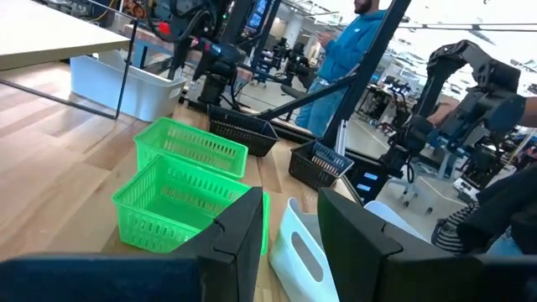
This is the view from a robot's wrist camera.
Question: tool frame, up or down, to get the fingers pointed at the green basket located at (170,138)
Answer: down

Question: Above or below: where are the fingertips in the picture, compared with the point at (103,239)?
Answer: above

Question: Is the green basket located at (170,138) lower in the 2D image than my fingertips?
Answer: no

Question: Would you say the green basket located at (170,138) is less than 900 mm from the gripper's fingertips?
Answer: yes

